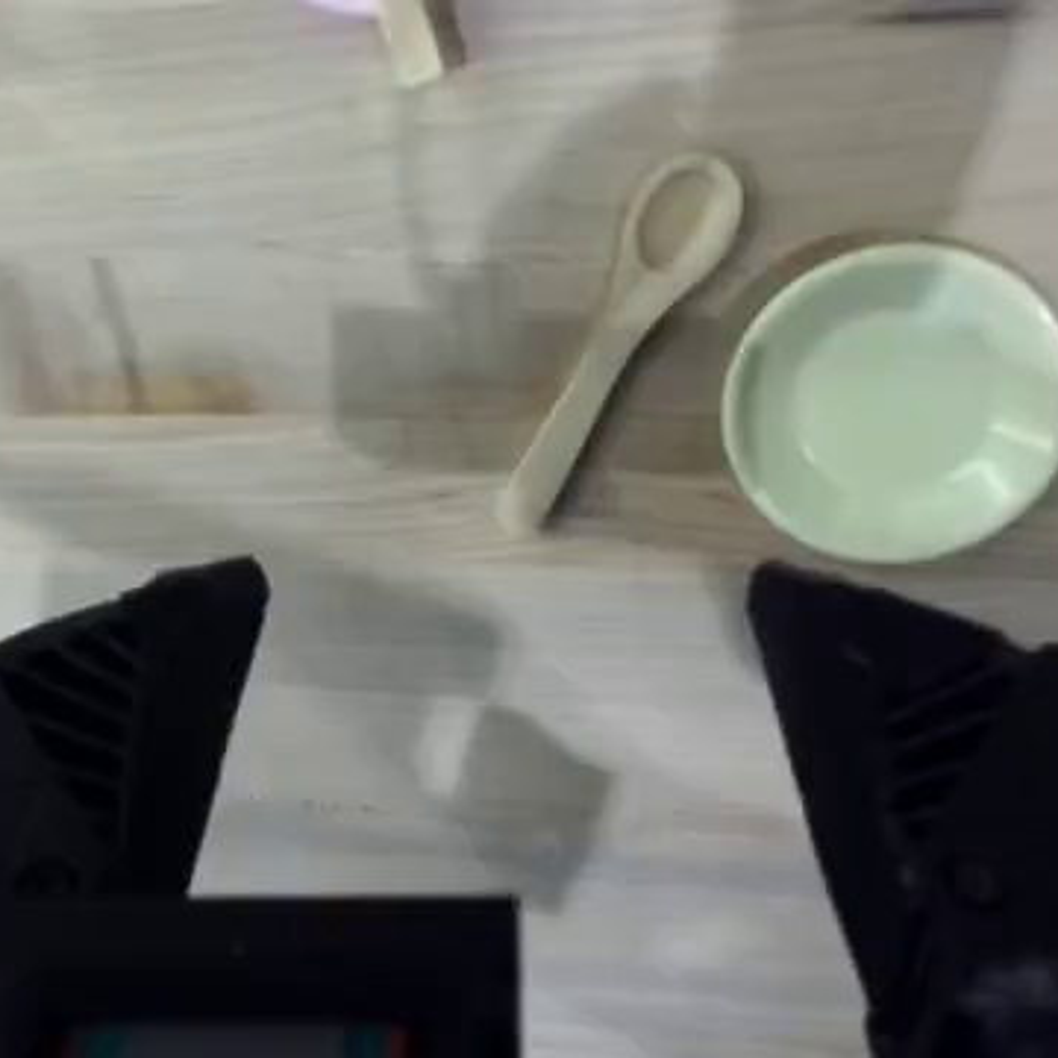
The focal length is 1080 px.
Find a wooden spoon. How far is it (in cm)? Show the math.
Position in the image: (618, 333)
Edge pixels: (502, 522), (721, 157)
Apparent size = sqrt((721 - 502)^2 + (522 - 157)^2) = 426 px
Actual size: about 11.1 cm
Depth = focal length * actual size / apparent size = 1080 * 11.1 / 426 = 28.1 cm
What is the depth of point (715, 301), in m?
0.269
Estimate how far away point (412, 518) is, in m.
0.312
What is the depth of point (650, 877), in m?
0.349
